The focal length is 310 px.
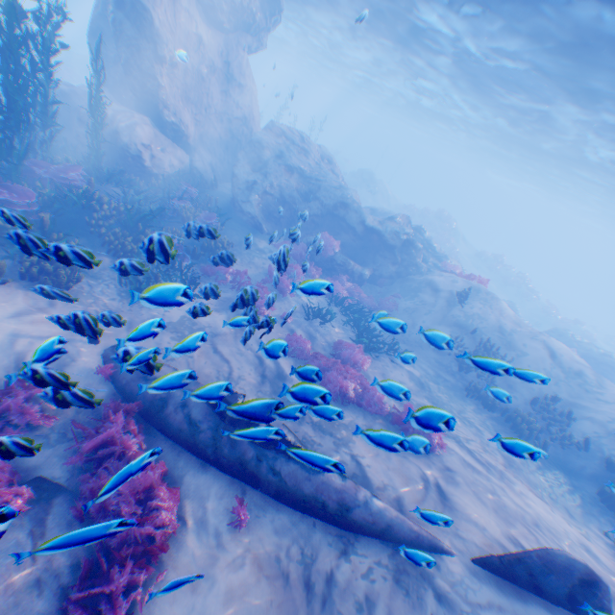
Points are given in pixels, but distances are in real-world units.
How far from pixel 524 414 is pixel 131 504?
1210 centimetres

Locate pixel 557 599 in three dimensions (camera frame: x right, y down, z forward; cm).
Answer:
(397, 463, 488)

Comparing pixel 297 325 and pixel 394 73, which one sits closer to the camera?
pixel 297 325

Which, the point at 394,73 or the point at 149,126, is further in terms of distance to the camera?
the point at 394,73

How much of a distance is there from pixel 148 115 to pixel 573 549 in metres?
21.6

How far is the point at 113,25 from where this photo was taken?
13.2 m

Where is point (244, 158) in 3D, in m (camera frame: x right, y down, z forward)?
(-3.48, -8.26, 17.00)

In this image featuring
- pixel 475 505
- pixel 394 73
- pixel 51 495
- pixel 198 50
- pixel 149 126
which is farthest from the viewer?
pixel 394 73

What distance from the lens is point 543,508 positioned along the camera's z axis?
7.68m

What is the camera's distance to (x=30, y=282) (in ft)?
26.2

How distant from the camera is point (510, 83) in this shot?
1748 centimetres

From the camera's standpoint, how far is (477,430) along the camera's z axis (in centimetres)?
1004

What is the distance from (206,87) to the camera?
16766mm

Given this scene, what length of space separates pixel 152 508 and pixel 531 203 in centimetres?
9430

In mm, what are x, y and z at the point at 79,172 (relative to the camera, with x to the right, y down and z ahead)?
(-8181, -4840, 11023)

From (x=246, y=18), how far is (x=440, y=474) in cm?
2301

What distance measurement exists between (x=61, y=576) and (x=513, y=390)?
14.5m

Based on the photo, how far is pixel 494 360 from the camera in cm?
417

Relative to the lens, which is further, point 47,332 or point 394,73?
point 394,73

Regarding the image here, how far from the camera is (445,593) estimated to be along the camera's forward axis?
15.8 ft

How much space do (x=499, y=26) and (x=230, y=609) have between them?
2038 centimetres

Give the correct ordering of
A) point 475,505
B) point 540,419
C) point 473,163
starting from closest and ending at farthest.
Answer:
point 475,505
point 540,419
point 473,163

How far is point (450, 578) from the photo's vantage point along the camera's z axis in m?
5.02
